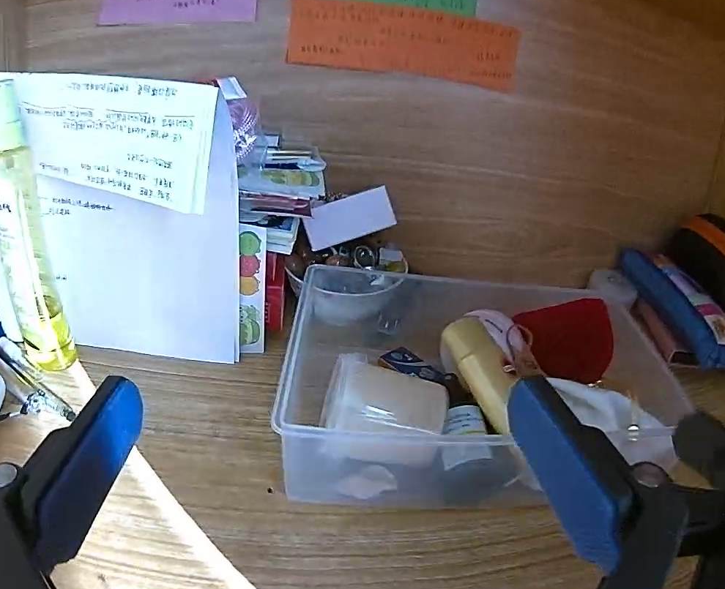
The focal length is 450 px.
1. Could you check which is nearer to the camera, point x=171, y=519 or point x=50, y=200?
point x=171, y=519
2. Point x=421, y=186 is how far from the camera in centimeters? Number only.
42.3
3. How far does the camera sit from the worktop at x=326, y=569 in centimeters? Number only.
21.1
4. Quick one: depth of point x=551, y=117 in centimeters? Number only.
39.7
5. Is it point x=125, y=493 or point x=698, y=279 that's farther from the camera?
point x=698, y=279
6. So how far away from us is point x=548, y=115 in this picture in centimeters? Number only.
39.7
